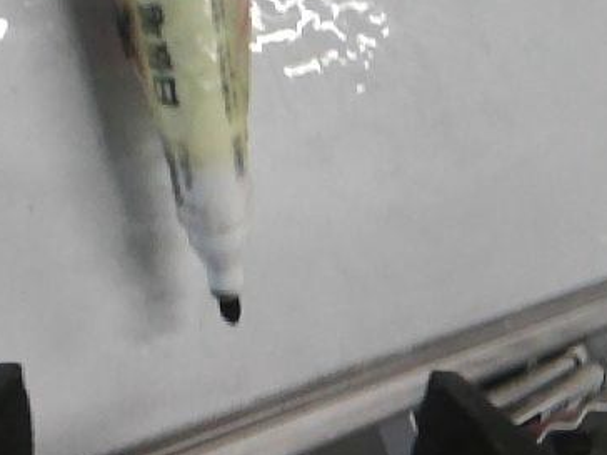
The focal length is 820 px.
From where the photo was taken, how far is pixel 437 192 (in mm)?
228

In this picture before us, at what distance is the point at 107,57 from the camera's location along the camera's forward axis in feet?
0.493

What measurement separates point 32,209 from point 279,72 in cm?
6.1

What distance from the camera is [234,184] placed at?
15.3cm

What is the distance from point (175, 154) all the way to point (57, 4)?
0.034 m

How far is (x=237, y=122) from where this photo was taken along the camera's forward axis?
0.491ft

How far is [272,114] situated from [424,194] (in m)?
0.061

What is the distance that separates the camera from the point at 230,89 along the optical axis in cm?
14.5

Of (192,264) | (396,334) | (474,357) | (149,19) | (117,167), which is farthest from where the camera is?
(474,357)

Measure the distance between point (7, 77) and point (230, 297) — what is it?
6.1 centimetres

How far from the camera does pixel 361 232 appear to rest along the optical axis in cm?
21.2

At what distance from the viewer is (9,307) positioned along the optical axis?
0.506 ft

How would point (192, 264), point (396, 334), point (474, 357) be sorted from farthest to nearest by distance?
point (474, 357) > point (396, 334) > point (192, 264)

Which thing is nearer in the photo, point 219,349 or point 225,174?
point 225,174

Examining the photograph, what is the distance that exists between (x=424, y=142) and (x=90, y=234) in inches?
3.77

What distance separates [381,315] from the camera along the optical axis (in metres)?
0.228

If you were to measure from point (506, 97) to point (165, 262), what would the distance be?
0.113 meters

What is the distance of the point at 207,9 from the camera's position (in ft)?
0.439

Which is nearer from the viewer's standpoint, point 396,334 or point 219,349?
point 219,349

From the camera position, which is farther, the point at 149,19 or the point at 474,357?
the point at 474,357

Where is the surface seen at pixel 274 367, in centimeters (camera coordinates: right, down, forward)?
(-0.7, 3.5, 20.7)

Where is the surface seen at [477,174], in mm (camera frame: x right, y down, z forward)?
(49, -15, 237)

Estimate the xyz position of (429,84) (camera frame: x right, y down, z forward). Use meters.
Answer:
(0.032, -0.036, 0.211)
